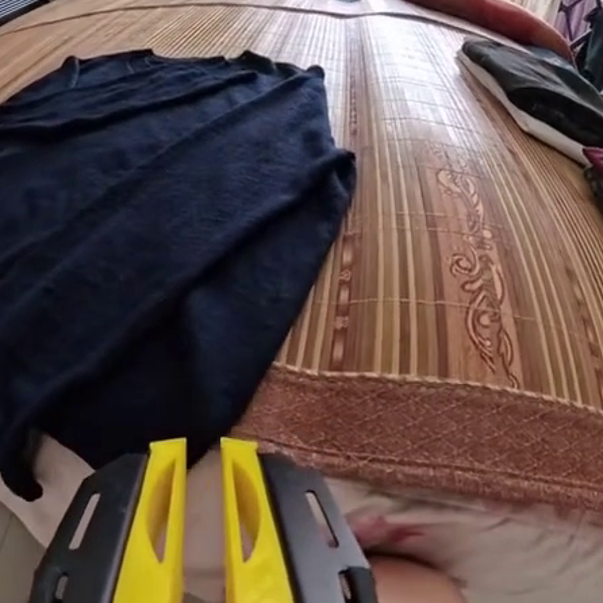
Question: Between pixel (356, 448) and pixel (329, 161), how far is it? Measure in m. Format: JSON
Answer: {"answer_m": 0.319}

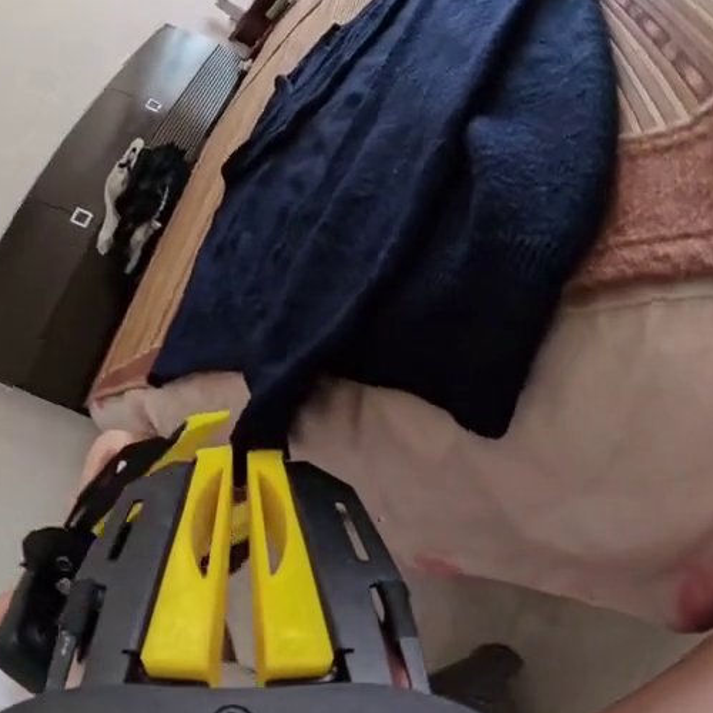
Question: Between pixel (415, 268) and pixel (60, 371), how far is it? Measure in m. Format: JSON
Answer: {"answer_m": 1.756}

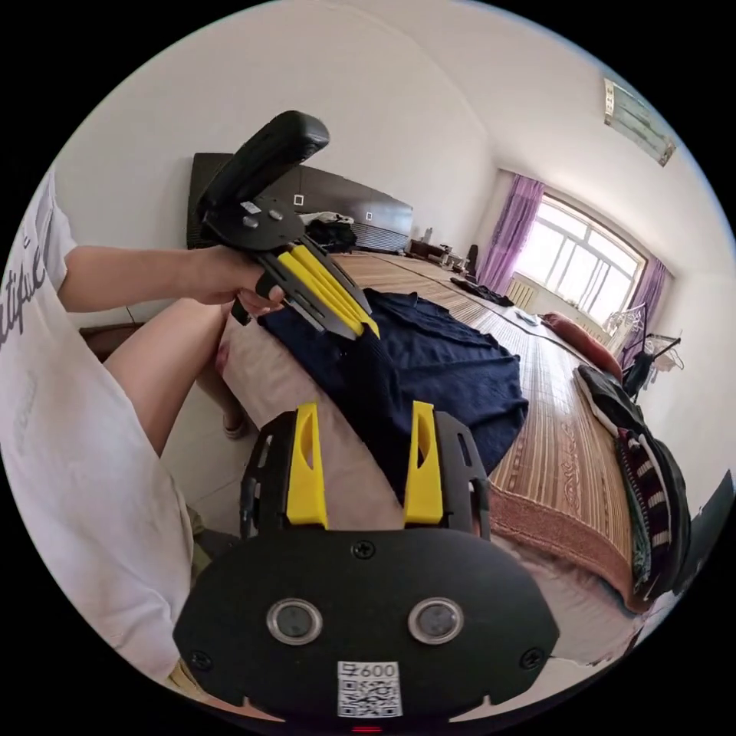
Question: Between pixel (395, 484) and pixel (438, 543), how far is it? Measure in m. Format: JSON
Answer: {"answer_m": 0.245}

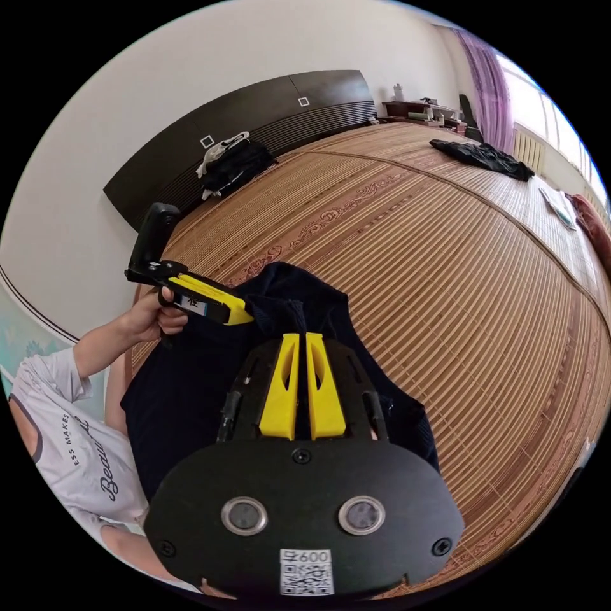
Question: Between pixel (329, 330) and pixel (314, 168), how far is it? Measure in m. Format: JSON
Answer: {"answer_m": 0.722}

